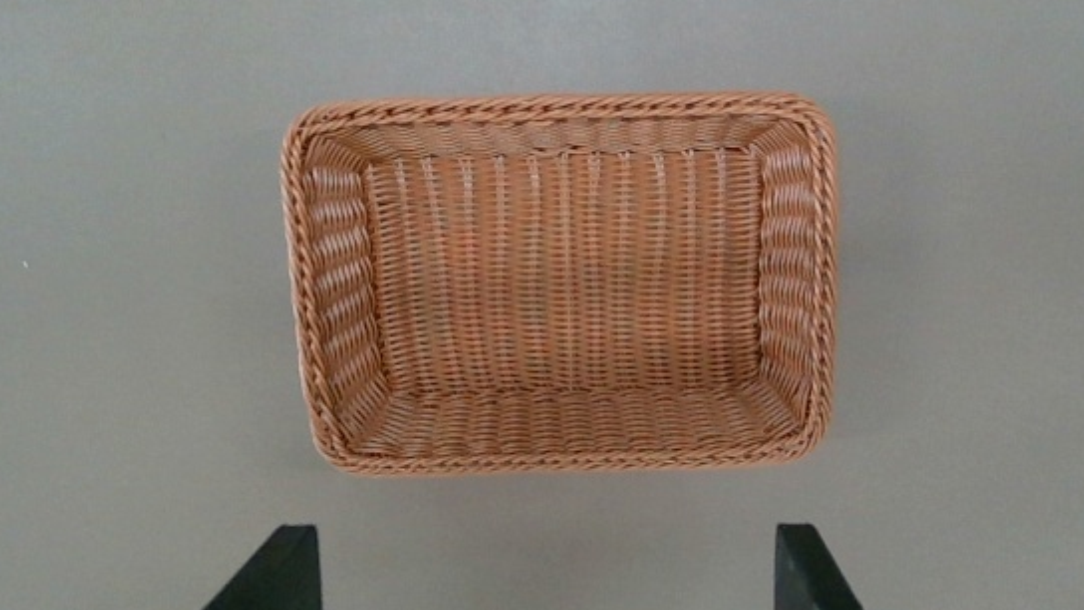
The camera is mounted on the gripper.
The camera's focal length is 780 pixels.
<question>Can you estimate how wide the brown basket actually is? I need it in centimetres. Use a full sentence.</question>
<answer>The brown basket is approximately 23.9 cm in width.</answer>
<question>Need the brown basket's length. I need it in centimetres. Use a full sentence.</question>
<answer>The real-world length of the brown basket comes to approximately 33.8 cm.</answer>
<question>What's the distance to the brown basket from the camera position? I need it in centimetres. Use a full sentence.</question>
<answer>From where the picture was taken, the brown basket is about 54.3 cm away.</answer>
